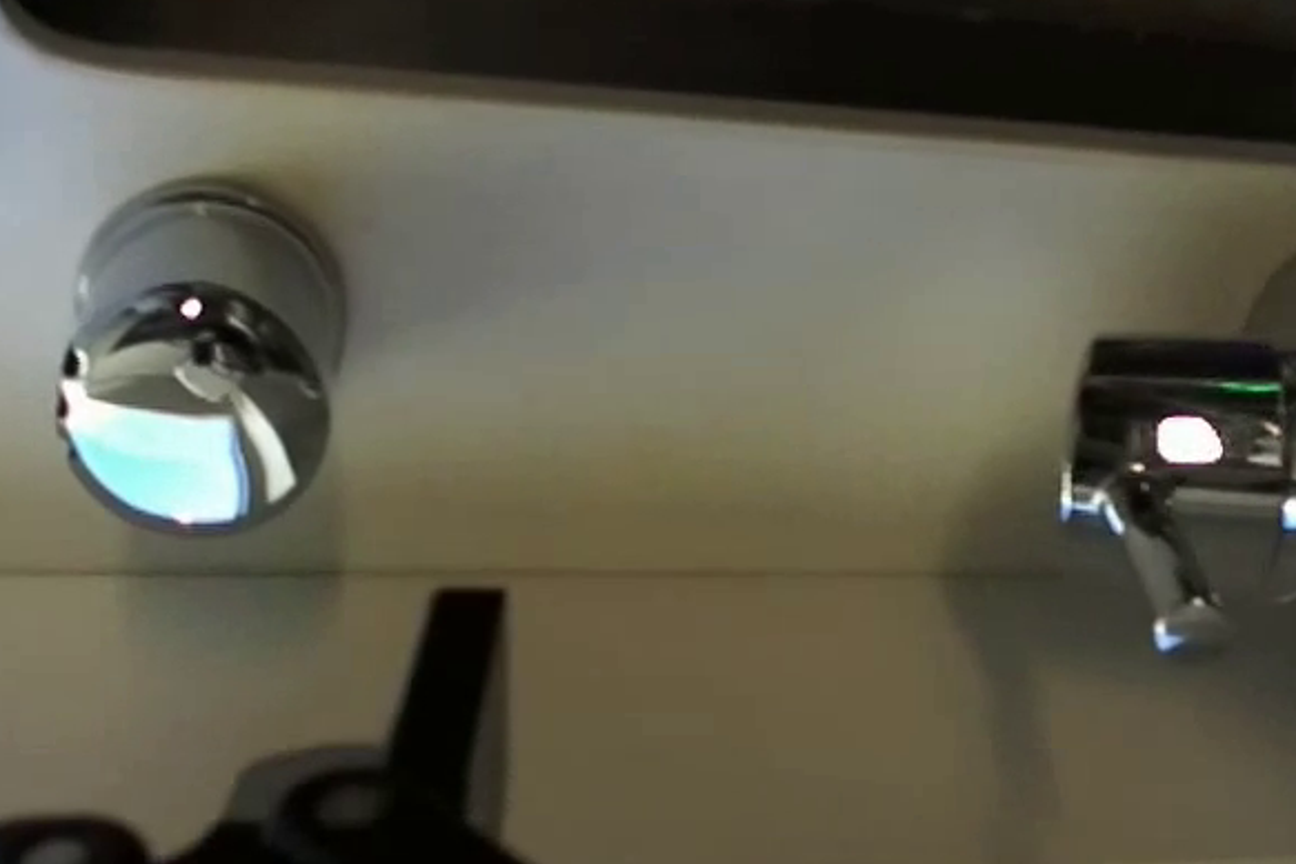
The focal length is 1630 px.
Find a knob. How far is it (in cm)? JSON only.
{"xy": [205, 296], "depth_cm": 24.7}
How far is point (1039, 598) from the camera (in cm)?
35.8
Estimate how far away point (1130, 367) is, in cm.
28.5
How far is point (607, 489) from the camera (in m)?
0.332
